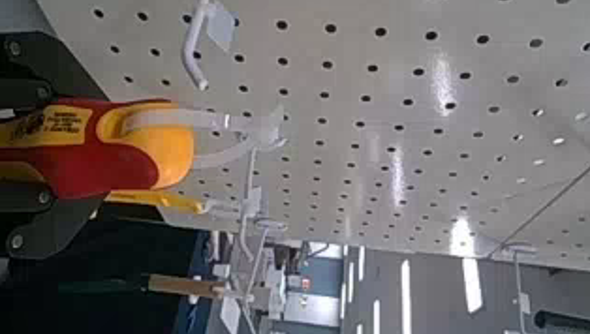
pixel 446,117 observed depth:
0.293 meters
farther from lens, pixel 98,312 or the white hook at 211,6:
Pixel 98,312
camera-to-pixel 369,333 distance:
3.283 meters
